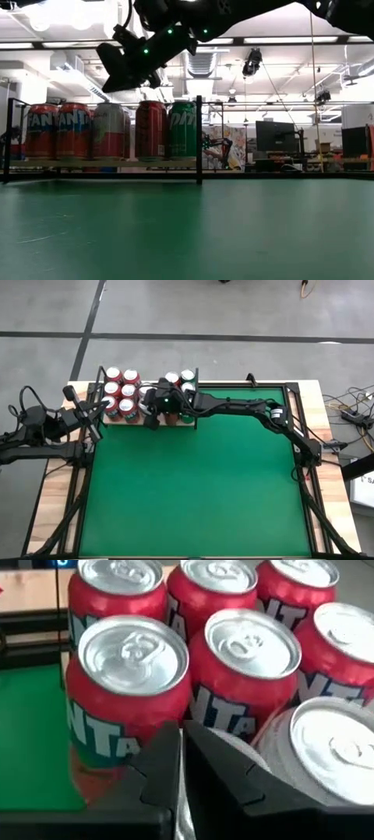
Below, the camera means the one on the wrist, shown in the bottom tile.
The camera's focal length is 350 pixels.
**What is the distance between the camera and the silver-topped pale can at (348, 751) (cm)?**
Roughly 15.8 cm.

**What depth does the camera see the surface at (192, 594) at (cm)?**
Roughly 22.1 cm from the viewpoint.

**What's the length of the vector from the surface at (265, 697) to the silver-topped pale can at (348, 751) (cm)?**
Somewhere around 4.4 cm.

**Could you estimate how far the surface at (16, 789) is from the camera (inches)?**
That's 10.7 in.

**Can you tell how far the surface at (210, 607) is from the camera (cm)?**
The surface at (210, 607) sits about 22.1 cm away.

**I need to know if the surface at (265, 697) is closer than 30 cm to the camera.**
yes

